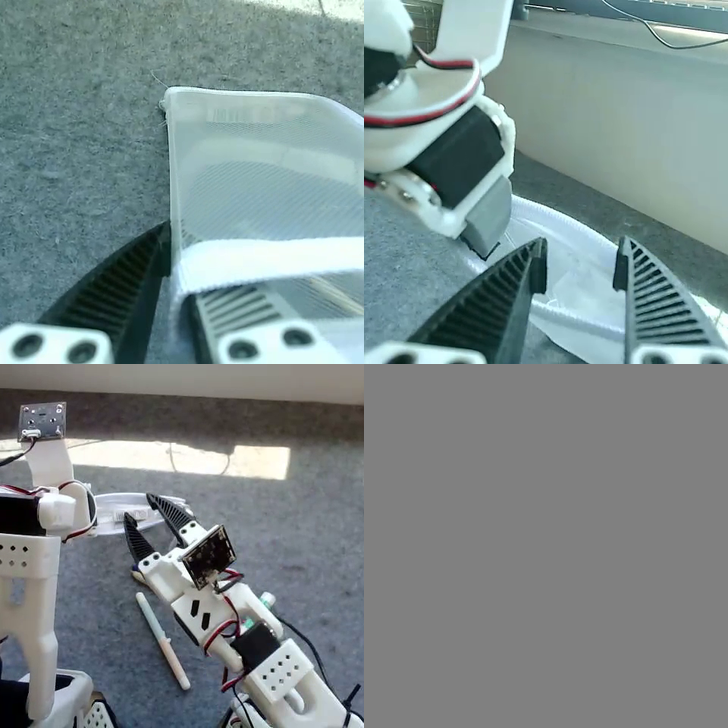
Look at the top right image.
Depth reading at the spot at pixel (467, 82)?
11.1cm

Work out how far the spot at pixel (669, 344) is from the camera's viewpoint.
7.6cm

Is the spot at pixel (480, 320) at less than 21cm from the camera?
yes

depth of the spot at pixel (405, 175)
10.9cm

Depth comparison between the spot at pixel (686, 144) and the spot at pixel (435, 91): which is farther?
the spot at pixel (686, 144)

